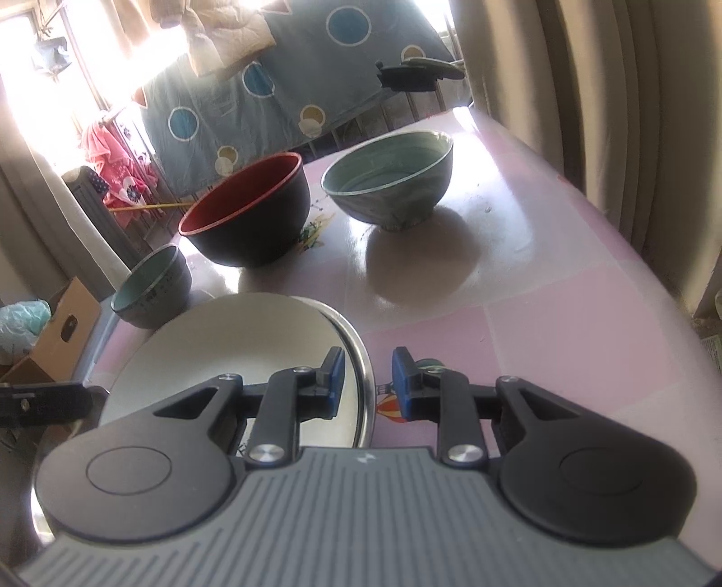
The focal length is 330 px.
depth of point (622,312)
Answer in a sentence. Point (622,312) lies at roughly 18.1 cm from the camera.
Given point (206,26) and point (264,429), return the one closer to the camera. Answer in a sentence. Looking at point (206,26) and point (264,429), what sits nearer the lens is point (264,429).
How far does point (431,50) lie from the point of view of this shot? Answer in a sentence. In camera coordinates, point (431,50) has a depth of 134.3 cm.
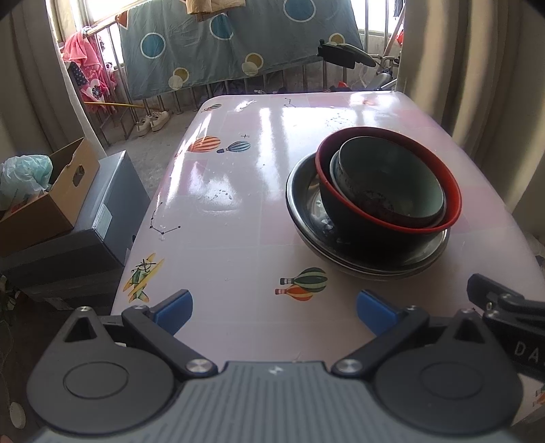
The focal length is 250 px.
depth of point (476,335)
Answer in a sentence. Point (476,335) lies at roughly 6.1 cm from the camera.
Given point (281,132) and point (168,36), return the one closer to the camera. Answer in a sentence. Looking at point (281,132) and point (168,36), what sits nearer the lens is point (281,132).
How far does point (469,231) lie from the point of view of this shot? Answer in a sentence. In camera coordinates, point (469,231) has a depth of 29.6 cm.
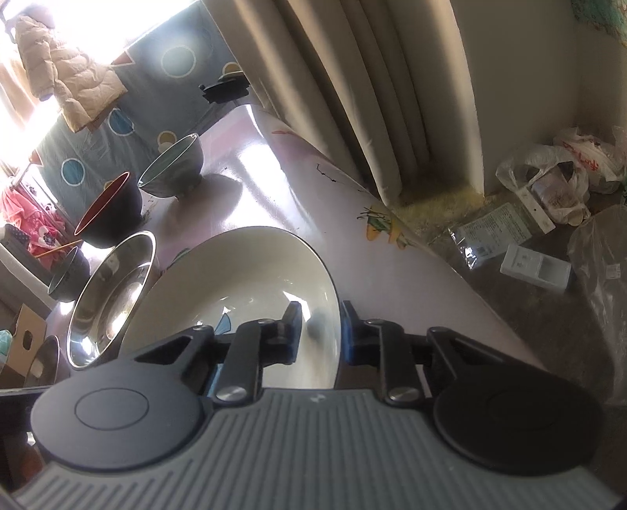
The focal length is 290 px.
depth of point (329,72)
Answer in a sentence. Point (329,72) lies at roughly 67.3 cm from the camera.
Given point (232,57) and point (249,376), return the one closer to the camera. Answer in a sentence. Looking at point (232,57) and point (249,376), what sits nearer the lens is point (249,376).
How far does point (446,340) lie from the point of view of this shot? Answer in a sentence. In camera coordinates, point (446,340) has a depth of 8.1 cm.
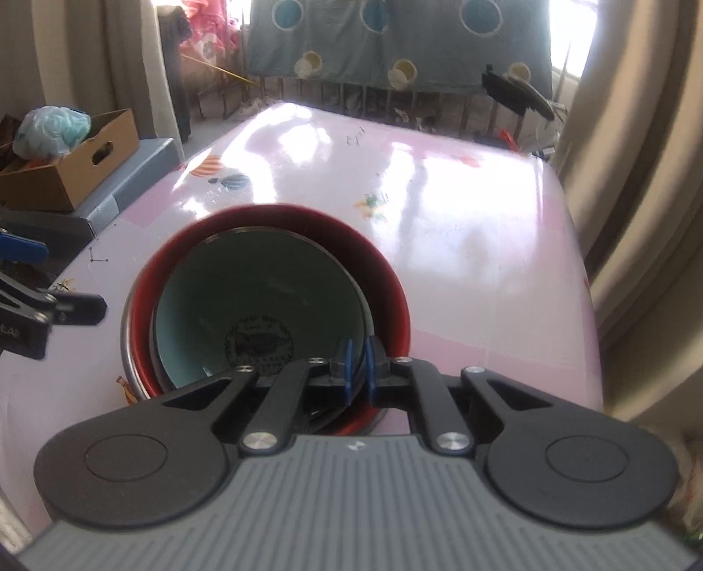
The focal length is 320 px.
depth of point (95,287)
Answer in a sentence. Point (95,287) lies at roughly 30.1 cm from the camera.
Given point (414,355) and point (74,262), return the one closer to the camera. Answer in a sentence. Looking at point (414,355) and point (74,262), what sits nearer the lens is point (414,355).
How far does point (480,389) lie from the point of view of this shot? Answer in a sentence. In camera coordinates, point (480,389) has a depth of 7.7 cm.
